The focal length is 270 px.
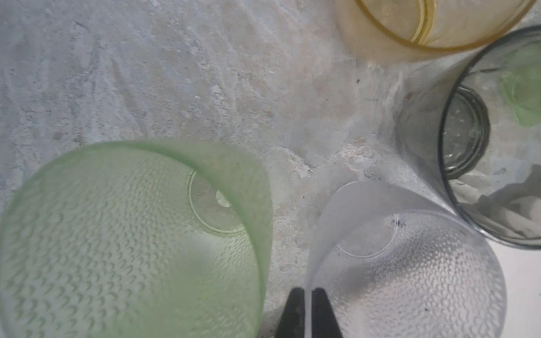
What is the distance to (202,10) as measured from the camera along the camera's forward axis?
16.7cm

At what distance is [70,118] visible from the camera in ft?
0.626

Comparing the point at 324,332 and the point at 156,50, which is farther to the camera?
the point at 156,50

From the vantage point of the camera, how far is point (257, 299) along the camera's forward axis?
84 mm

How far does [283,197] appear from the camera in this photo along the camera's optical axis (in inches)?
7.07

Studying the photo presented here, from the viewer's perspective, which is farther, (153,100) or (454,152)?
(153,100)

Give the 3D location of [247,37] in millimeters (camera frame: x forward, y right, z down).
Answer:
(166, -13, -75)

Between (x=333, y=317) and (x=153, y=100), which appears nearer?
(x=333, y=317)

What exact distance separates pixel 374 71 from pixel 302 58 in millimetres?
46

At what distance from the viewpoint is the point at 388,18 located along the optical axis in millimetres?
149

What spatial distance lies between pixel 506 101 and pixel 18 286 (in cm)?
23.5

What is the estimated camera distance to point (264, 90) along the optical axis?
17.0cm

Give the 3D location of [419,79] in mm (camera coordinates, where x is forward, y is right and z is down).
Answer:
(155, 93, -51)

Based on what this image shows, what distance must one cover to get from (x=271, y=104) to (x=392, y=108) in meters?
0.076

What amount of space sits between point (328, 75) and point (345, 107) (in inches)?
0.83

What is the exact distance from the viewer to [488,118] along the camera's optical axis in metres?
0.151

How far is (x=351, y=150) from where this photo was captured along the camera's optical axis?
168 mm
